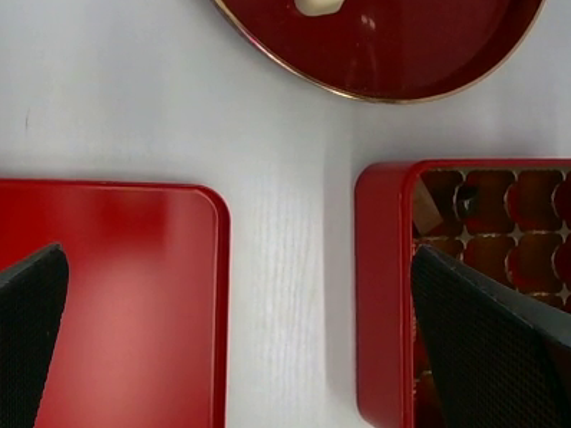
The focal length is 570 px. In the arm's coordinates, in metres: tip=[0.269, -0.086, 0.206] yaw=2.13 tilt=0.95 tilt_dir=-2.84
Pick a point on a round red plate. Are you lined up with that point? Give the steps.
Round red plate: pixel (419, 29)
Going straight down, the gripper lands at: (130, 231)
Error right in the picture ≈ 0.197 m
Error up in the picture ≈ 0.139 m
Picture right, in the arm's axes = (cos(yaw), sin(yaw)) = (cos(2.13), sin(2.13)) = (-0.531, 0.848)
Picture up, in the arm's axes = (-sin(yaw), cos(yaw)) = (-0.848, -0.531)
Move = error right × picture right + error up × picture up = 0.197 × (-0.531, 0.848) + 0.139 × (-0.848, -0.531) = (-0.222, 0.093) m
Target = tip + move = (0.269, -0.086) + (-0.222, 0.093) = (0.047, 0.007) m
Length of the move = √((-0.222)² + 0.093²) = 0.241 m
Lined up (within 0.02 m)? 0.241 ≥ 0.02, so no
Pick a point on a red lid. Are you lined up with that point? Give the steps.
Red lid: pixel (129, 422)
Going straight down, the gripper lands at: (130, 231)
Error right in the picture ≈ 0.000 m
Error up in the picture ≈ -0.112 m
Picture right, in the arm's axes = (cos(yaw), sin(yaw)) = (cos(2.13), sin(2.13)) = (-0.531, 0.848)
Picture up, in the arm's axes = (-sin(yaw), cos(yaw)) = (-0.848, -0.531)
Move = error right × picture right + error up × picture up = 0.000 × (-0.531, 0.848) + (-0.112) × (-0.848, -0.531) = (0.095, 0.059) m
Target = tip + move = (0.269, -0.086) + (0.095, 0.059) = (0.364, -0.027) m
Length of the move = √(0.095² + 0.059²) = 0.112 m
Lined up (within 0.02 m)? 0.112 ≥ 0.02, so no
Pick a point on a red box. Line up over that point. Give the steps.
Red box: pixel (541, 229)
Going straight down, the gripper lands at: (130, 231)
Error right in the picture ≈ 0.269 m
Error up in the picture ≈ 0.000 m
Picture right, in the arm's axes = (cos(yaw), sin(yaw)) = (cos(2.13), sin(2.13)) = (-0.531, 0.848)
Picture up, in the arm's axes = (-sin(yaw), cos(yaw)) = (-0.848, -0.531)
Move = error right × picture right + error up × picture up = 0.269 × (-0.531, 0.848) + 0.000 × (-0.848, -0.531) = (-0.143, 0.228) m
Target = tip + move = (0.269, -0.086) + (-0.143, 0.228) = (0.126, 0.142) m
Length of the move = √((-0.143)² + 0.228²) = 0.269 m
Lined up to begin with (within 0.02 m)? 0.269 ≥ 0.02, so no
